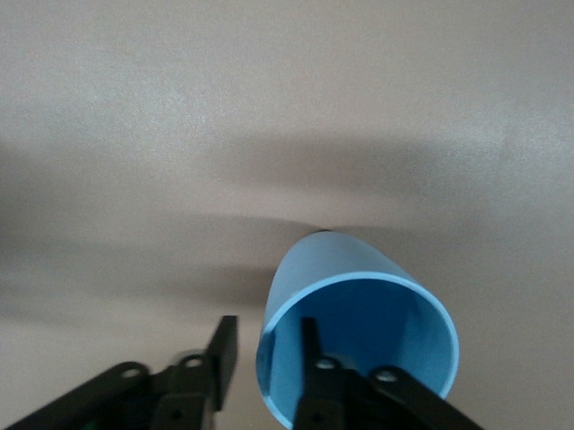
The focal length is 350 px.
Please report the distance between the lens and the point at (503, 268). (Unit: cm)
Answer: 24.1 centimetres.
which is deeper the point at (289, 224) or the point at (404, 311)
Answer: The point at (289, 224).
Give the depth of the point at (178, 16) relative to the camera. (Unit: cm)
Answer: 19.7 centimetres.
